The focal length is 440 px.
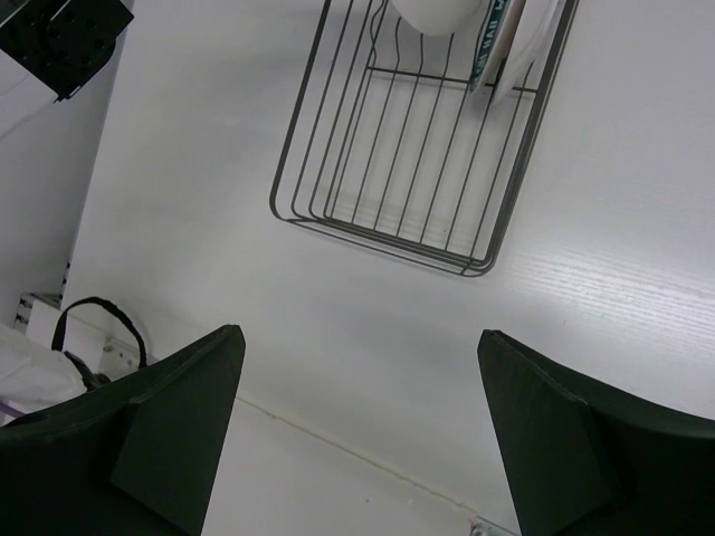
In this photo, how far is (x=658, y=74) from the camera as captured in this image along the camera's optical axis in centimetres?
44.4

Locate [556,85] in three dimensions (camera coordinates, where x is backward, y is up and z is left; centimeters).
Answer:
(-47.9, 20.7, -21.0)

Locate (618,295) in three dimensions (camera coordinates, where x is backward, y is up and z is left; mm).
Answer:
(-448, -23, -259)

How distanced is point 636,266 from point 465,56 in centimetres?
30.3

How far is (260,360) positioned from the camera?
60.3 centimetres

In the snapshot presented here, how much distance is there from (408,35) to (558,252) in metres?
0.323

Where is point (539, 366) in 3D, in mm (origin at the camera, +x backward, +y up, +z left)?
(-105, -22, -41)

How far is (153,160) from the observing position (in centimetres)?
69.6

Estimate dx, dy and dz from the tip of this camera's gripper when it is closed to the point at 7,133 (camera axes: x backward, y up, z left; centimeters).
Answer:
(-15.2, 11.8, 24.5)

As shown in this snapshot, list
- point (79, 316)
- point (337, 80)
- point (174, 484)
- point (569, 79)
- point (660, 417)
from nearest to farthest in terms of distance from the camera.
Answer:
point (660, 417), point (174, 484), point (569, 79), point (337, 80), point (79, 316)

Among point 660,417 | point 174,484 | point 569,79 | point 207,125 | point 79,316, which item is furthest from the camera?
point 79,316

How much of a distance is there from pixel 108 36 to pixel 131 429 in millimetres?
320

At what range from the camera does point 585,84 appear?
0.468 m

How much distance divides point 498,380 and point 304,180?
504 mm

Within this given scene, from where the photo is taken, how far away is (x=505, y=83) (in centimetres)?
40.2

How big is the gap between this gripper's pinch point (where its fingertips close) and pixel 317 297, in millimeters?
431

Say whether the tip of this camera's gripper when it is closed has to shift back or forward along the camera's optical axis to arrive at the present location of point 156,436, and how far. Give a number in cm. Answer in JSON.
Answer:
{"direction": "back", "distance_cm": 6.0}

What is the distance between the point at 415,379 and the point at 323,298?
15.5 cm

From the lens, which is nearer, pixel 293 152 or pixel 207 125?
pixel 293 152

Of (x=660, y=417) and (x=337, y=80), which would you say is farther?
(x=337, y=80)

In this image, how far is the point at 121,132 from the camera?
0.729 metres

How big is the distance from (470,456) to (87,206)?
2.382 ft

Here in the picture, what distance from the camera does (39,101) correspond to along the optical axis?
294mm

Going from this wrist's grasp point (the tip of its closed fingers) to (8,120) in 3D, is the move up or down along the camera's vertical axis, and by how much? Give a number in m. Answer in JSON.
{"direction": "up", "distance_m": 0.124}

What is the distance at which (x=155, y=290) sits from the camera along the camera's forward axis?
0.680 metres

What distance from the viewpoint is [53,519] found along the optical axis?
6.2 cm

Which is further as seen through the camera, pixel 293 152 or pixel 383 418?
pixel 293 152
